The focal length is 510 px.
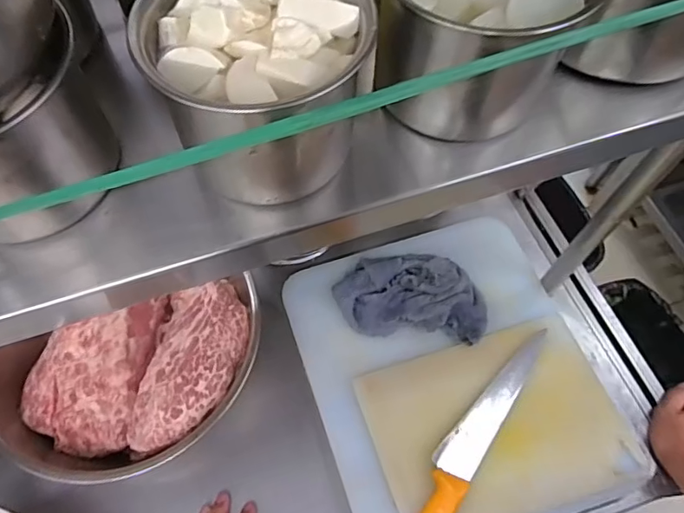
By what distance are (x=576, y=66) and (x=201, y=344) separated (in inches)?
17.35

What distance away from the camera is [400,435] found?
0.62 meters

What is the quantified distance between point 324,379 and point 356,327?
0.08m

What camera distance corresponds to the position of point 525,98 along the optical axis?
339mm

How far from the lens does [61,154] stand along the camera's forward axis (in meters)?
0.27

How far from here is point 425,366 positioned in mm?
662

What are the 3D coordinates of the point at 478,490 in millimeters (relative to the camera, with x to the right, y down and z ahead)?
(154, 267, 582)

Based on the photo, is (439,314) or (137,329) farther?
(439,314)

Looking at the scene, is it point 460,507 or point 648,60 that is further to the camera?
point 460,507

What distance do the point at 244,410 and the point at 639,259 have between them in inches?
65.37

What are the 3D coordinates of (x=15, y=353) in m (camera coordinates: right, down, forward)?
(-0.399, 0.118, 0.595)

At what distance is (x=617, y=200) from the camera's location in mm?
558

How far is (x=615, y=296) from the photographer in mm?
1132

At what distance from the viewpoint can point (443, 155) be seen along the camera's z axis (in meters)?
0.38

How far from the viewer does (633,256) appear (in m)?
1.85

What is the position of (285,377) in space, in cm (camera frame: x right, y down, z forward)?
(-7.6, 16.1, 66.6)

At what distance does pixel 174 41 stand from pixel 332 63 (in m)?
0.08

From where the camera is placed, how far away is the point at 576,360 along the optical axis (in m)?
0.66

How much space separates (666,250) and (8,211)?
1934 mm

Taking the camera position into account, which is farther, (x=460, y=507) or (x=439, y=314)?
(x=439, y=314)

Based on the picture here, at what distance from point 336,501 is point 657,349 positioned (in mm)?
885

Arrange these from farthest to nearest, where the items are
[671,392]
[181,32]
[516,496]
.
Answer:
[671,392], [516,496], [181,32]

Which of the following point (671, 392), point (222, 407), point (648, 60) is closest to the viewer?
point (648, 60)
